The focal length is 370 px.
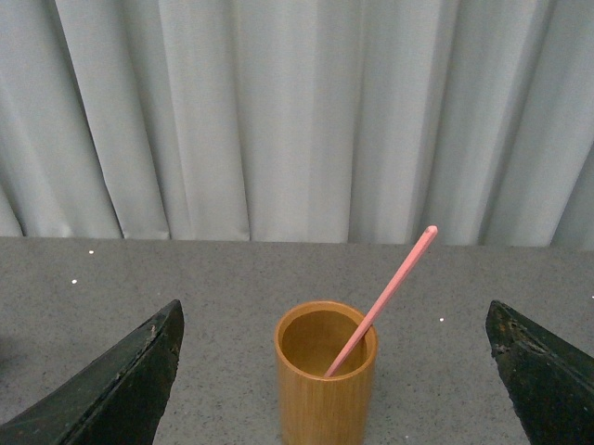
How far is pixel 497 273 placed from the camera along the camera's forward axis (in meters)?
0.568

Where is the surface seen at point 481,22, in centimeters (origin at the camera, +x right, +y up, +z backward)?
(24.8, 27.7, -49.5)

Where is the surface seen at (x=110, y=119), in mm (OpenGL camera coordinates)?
(-266, 154, -522)

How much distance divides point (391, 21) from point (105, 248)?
1.847ft

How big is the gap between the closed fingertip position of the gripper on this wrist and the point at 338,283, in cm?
45.3

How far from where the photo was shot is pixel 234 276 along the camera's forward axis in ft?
1.831

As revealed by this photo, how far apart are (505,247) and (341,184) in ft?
1.005

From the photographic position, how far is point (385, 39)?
503 mm

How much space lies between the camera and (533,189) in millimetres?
612

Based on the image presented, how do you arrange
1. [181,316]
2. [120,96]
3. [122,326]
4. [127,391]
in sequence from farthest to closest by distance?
1. [120,96]
2. [122,326]
3. [181,316]
4. [127,391]

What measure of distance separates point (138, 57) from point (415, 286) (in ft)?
1.692

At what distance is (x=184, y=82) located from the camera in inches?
19.50

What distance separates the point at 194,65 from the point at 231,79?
53 millimetres

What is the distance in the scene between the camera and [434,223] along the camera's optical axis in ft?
2.189

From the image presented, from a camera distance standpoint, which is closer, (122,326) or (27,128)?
(122,326)

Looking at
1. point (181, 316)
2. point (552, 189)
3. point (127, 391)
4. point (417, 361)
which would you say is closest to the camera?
point (127, 391)

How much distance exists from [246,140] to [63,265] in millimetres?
352

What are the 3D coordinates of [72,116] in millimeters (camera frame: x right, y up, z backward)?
(-330, 163, -538)

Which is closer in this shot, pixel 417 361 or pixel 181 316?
pixel 181 316

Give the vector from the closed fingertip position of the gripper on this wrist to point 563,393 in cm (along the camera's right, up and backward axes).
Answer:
(4.6, -1.1, 2.6)

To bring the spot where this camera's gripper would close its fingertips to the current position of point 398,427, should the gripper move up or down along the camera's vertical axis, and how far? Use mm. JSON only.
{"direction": "down", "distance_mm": 174}

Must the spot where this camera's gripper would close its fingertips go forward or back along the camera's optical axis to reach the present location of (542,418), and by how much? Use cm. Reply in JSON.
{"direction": "back", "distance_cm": 2.0}

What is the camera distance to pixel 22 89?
1.697 feet

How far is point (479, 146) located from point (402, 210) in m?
0.153

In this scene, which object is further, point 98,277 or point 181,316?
point 98,277

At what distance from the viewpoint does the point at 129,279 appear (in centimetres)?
55.3

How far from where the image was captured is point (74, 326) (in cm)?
47.4
